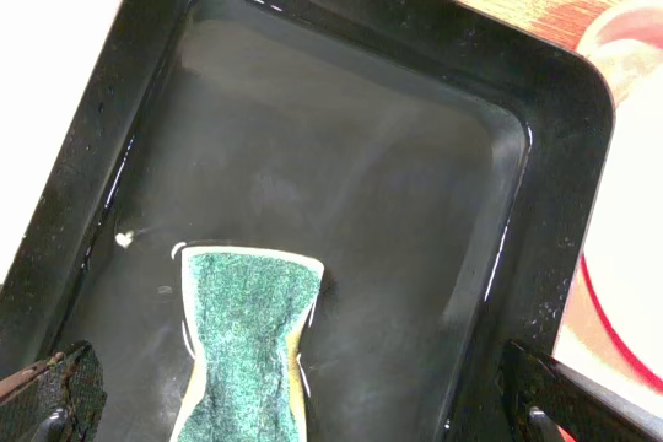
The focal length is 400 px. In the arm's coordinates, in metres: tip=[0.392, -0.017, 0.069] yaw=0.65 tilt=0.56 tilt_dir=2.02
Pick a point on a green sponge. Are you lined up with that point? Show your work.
Green sponge: at (248, 286)
Spot straight below the gripper: (279, 327)
Gap right in the image ≈ -0.012 m
Gap up in the image ≈ 0.014 m
Image right, in the arm's axes = (cos(yaw), sin(yaw)) = (cos(0.65), sin(0.65)) = (0.796, 0.605)
Image up, in the arm's axes = (-sin(yaw), cos(yaw)) = (-0.605, 0.796)
Move = gap right × image right + gap up × image up = -0.012 × (0.796, 0.605) + 0.014 × (-0.605, 0.796) = (-0.018, 0.004) m
Target = tip + move = (0.392, -0.017) + (-0.018, 0.004) = (0.374, -0.013) m
Distance to move = √((-0.018)² + 0.004²) = 0.018 m
Lined up (within 0.02 m)? 0.018 < 0.02, so yes
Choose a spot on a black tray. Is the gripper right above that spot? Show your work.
Black tray: at (371, 134)
Spot straight below the gripper: (279, 327)
Gap right in the image ≈ 0.042 m
Gap up in the image ≈ 0.082 m
Image right, in the arm's axes = (cos(yaw), sin(yaw)) = (cos(0.65), sin(0.65)) = (0.796, 0.605)
Image up, in the arm's axes = (-sin(yaw), cos(yaw)) = (-0.605, 0.796)
Move = gap right × image right + gap up × image up = 0.042 × (0.796, 0.605) + 0.082 × (-0.605, 0.796) = (-0.016, 0.091) m
Target = tip + move = (0.392, -0.017) + (-0.016, 0.091) = (0.376, 0.074) m
Distance to move = √((-0.016)² + 0.091²) = 0.092 m
Lined up (within 0.02 m)? 0.092 ≥ 0.02, so no
